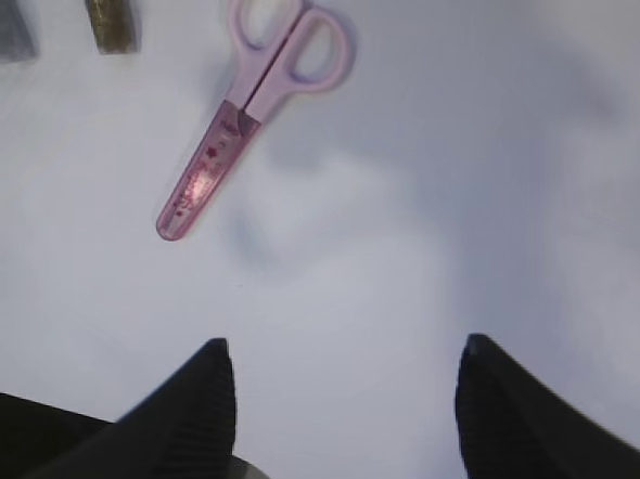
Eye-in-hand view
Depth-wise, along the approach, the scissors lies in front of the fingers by 13.7 cm.
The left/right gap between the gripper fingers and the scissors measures 3.0 cm left.
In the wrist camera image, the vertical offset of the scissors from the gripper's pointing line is 4.2 cm up.
